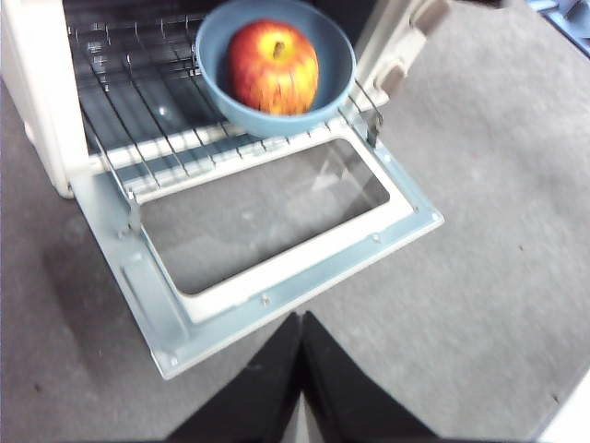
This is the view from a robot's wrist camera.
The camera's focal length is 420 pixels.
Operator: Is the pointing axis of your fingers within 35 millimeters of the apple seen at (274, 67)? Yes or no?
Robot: No
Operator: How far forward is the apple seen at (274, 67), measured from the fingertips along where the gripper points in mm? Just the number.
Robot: 244
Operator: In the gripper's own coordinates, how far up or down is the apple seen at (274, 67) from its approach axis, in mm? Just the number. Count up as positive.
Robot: 69
